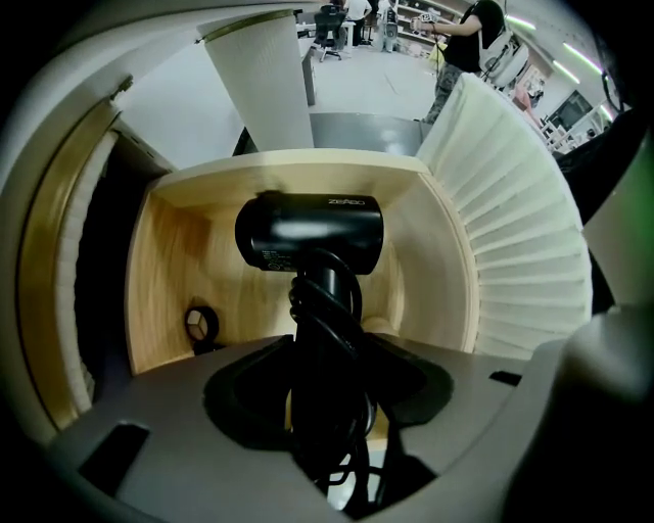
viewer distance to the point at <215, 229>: 19 centimeters
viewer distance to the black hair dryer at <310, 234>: 11 centimeters
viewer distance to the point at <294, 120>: 49 centimeters
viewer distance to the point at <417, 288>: 16 centimeters
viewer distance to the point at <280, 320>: 18 centimeters
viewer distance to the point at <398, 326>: 17 centimeters
